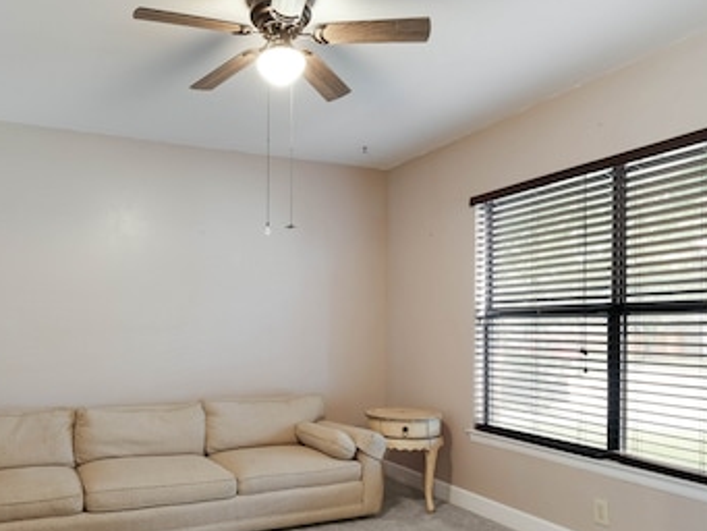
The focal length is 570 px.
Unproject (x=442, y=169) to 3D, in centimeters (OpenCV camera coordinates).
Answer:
(62, -69, 449)

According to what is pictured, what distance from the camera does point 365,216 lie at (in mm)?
4978

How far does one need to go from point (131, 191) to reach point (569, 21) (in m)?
2.82

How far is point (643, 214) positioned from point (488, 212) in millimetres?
1099

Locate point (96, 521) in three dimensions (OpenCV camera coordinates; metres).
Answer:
(-1.37, 1.37, 2.77)

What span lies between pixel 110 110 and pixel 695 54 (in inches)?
122

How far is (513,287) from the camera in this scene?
12.8 feet

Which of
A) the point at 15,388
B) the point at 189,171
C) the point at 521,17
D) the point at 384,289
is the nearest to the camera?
the point at 521,17

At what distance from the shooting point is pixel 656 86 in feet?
10.3

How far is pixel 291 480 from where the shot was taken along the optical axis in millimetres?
3388

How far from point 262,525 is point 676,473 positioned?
2.17 meters

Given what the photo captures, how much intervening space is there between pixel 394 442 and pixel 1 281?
9.29 ft

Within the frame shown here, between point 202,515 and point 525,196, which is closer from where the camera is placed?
point 202,515

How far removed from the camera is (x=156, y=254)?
13.2ft

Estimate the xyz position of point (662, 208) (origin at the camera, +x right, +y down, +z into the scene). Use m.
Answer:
(1.47, -0.25, 3.10)

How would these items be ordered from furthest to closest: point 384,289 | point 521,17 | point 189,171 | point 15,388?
point 384,289 > point 189,171 > point 15,388 > point 521,17

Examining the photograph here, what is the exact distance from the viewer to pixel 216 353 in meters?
4.19

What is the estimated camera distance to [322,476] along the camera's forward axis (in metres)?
3.49

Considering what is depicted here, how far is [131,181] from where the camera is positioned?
401 centimetres

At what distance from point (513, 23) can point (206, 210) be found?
7.88 feet

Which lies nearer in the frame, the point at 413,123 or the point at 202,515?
the point at 202,515

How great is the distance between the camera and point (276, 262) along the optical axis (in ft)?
14.9

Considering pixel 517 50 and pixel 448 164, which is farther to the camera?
pixel 448 164
